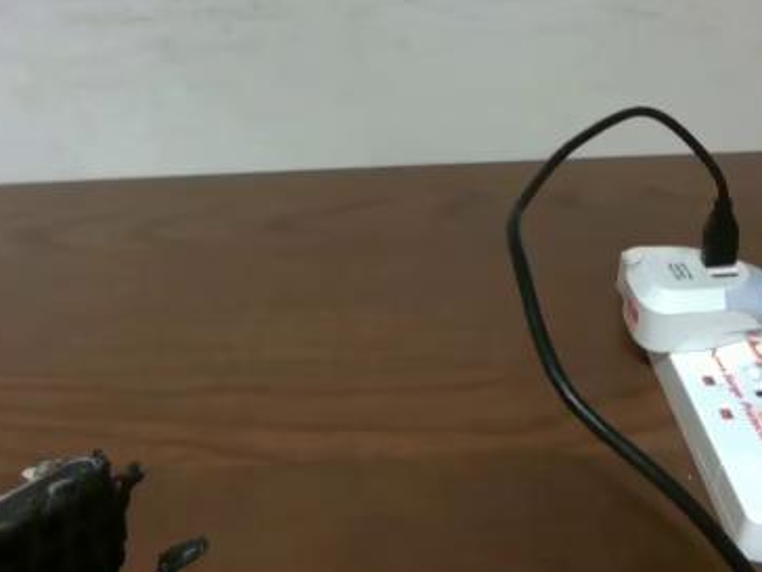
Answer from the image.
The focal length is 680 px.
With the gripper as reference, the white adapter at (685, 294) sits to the right.
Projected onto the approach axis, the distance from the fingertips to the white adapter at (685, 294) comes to 9.0 inches.
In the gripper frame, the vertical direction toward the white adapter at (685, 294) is down.
